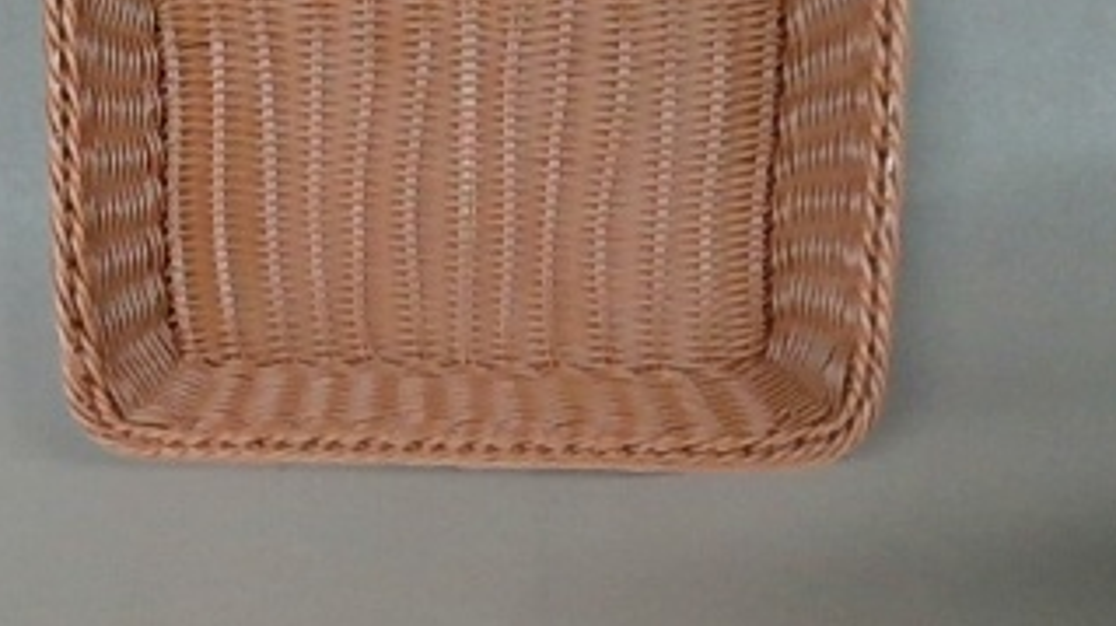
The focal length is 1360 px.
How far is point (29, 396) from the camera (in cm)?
63.7
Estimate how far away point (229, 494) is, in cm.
64.1
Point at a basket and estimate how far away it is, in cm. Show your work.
Position in the image: (470, 155)
Edge pixels: (55, 152), (898, 161)
Span in pixels = √((898 − 55)² + (161 − 152)²) = 843 px
Physical span ≈ 34.0 cm
Distance = focal length × physical span / span in pixels = 1360 × 34.0 / 843 = 54.9 cm
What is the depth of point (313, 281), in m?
0.62
